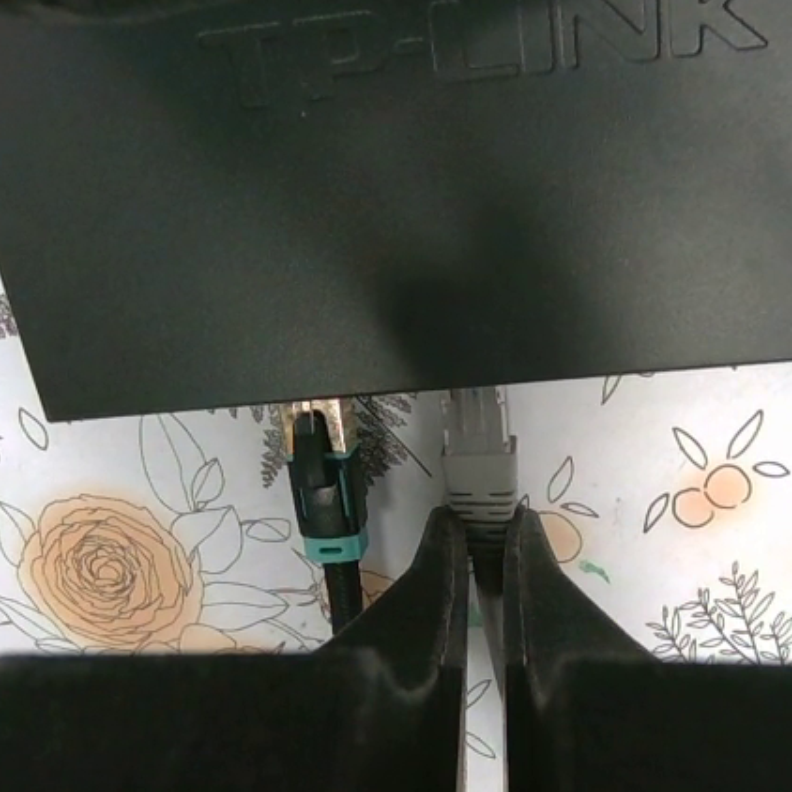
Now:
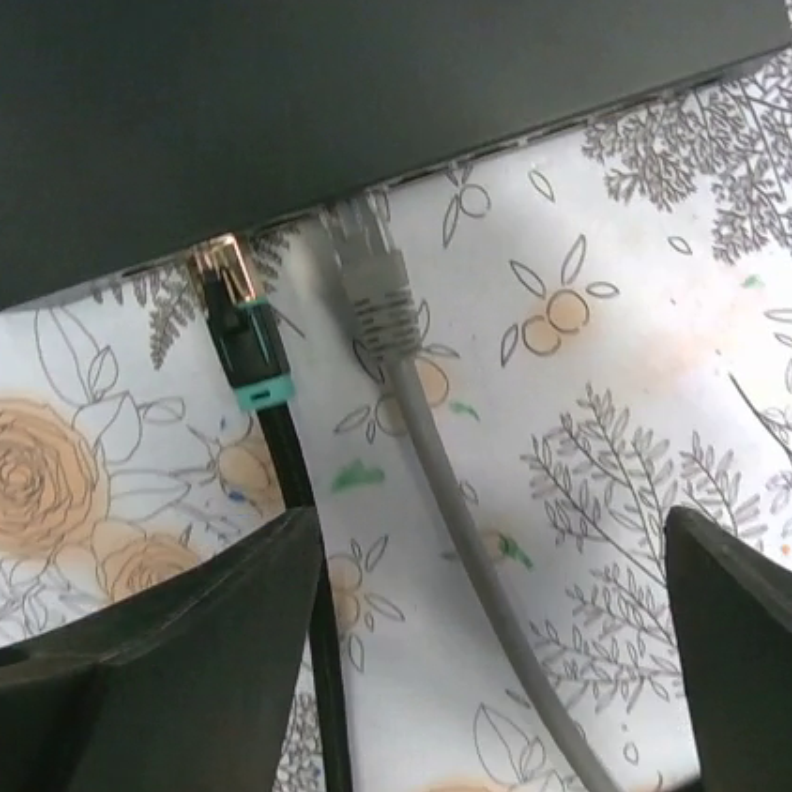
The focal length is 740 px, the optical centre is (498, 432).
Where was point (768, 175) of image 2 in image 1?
out of view
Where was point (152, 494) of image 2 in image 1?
[247, 608]
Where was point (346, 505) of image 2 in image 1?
hidden
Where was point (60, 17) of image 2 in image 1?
[212, 149]
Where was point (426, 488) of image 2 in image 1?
hidden
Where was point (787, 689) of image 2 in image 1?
on the gripper
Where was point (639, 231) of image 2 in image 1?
out of view
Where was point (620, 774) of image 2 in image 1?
out of view
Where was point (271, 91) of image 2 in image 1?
[448, 258]
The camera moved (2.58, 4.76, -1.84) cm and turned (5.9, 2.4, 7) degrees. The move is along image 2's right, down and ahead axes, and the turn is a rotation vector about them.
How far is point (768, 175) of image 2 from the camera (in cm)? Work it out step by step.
Same point in image 1: out of view, so can't triangulate
Estimated depth ≈ 15.8 cm
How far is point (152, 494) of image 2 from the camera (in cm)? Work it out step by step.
Same point in image 1: (247, 608)
Lens distortion: small
Corrected for the turn = (247, 608) rotated by (-5.9, -2.4, -7) degrees = (232, 727)
Shift in y = 727 - 494 = 233 px
Pixels from centre = 727 - 432 = 295 px
Depth = (focal length · move down - pixels from centre · move ahead) / shift = (740 · 4.76 - 295 · (-1.84)) / 233 = (3522.4 - (-542.8)) / 233 = 4065.2 / 233 = 17.4 cm
